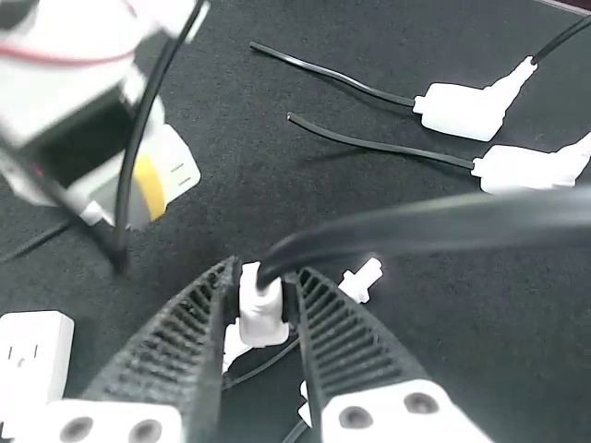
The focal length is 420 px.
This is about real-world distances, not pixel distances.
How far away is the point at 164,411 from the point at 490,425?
0.191 meters

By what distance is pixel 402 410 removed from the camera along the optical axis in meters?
0.076

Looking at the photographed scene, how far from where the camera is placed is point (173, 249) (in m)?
0.245

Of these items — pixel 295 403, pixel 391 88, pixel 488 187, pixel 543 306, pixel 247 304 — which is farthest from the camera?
pixel 391 88

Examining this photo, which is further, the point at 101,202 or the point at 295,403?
the point at 295,403

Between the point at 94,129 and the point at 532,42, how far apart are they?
34.5cm

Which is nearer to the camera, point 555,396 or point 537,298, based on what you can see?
point 555,396

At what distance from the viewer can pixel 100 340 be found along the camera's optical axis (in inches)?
8.70

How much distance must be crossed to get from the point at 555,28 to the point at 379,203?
0.230 m

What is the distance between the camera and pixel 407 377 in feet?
0.281

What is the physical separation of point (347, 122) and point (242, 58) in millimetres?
96

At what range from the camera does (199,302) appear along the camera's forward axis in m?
0.114

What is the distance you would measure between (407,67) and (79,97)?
0.264 metres

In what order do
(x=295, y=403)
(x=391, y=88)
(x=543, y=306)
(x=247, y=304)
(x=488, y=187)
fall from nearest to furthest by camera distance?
(x=247, y=304) → (x=295, y=403) → (x=543, y=306) → (x=488, y=187) → (x=391, y=88)

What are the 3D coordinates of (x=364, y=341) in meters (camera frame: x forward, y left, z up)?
(0.095, -0.017, -0.029)

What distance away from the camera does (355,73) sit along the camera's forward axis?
0.313 meters

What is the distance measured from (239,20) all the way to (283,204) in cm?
17.0

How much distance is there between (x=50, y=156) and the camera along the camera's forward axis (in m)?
0.117

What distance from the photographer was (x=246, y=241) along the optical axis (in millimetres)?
249

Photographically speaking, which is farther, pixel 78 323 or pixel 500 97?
pixel 500 97

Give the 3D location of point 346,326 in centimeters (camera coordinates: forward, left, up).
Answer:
(10.1, -1.4, -2.7)

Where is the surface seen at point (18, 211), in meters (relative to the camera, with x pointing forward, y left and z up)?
(0.254, 0.164, 0.002)

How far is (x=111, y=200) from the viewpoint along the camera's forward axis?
0.143m
